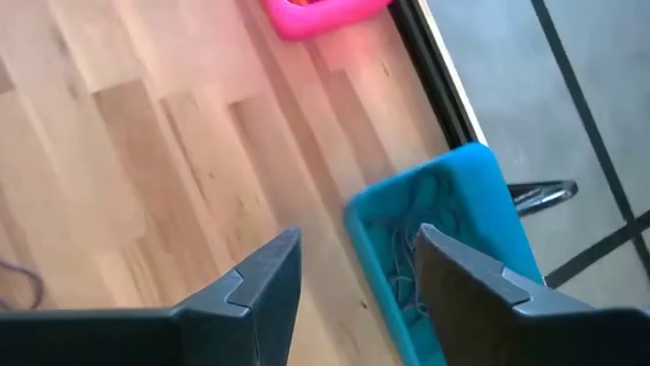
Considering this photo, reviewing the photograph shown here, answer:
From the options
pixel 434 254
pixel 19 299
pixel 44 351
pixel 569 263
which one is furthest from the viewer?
pixel 569 263

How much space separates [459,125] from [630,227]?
5.824ft

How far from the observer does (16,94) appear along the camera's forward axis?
242mm

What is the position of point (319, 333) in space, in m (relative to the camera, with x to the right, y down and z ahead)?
(-0.010, 0.129, 0.283)

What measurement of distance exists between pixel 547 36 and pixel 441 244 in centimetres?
184.2

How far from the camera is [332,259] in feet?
0.96

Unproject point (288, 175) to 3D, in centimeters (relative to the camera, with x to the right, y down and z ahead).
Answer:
(-3.7, -0.7, 28.8)

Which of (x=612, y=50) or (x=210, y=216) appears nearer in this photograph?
(x=210, y=216)

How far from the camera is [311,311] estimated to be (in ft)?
0.93

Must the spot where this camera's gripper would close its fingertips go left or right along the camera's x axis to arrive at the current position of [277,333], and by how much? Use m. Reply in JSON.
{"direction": "left", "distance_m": 0.023}

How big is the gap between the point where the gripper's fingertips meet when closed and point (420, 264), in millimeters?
21

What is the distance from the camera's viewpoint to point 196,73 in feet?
0.90

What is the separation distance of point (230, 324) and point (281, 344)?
36 millimetres

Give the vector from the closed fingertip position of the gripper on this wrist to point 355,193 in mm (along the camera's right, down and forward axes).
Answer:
(12, -10, 193)

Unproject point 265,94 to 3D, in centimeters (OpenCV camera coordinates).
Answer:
(-5.8, -7.9, 28.9)

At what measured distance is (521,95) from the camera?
4.697 feet

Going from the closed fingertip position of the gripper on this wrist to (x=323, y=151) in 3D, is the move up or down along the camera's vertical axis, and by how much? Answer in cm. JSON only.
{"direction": "up", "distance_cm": 4.7}

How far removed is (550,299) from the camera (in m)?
0.06

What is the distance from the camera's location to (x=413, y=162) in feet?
1.05

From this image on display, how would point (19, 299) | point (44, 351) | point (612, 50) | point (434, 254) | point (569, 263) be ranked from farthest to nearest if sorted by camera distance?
point (612, 50), point (569, 263), point (19, 299), point (434, 254), point (44, 351)

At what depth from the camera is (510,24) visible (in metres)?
1.45

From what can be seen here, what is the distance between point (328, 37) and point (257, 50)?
68 millimetres

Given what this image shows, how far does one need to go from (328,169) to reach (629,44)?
2.09 m

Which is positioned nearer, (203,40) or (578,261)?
(203,40)

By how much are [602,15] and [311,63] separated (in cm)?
198.7

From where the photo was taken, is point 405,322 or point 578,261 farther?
point 578,261

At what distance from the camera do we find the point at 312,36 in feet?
0.97
